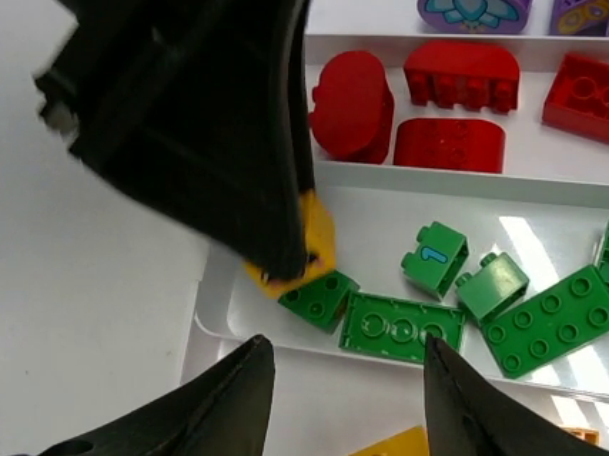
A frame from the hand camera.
Which answer, left or right, is the mistaken side of the gripper where the small green lego located at (487, 294) sits in the camera view?
Answer: left
If the green lego brick located at (572, 314) slid a bit rightward in the camera's view, would the room between it and the gripper become larger or smaller?
Answer: larger
